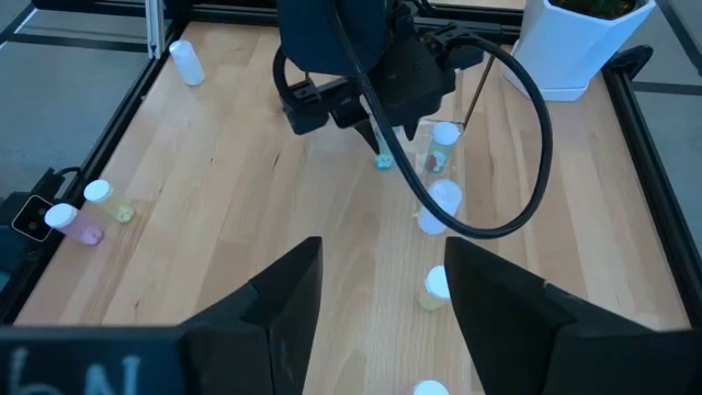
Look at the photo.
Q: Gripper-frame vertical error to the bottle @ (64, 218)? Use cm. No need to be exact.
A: 10cm down.
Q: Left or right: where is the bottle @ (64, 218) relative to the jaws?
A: Left.
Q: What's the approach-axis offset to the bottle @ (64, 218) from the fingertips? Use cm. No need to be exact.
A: 24cm.
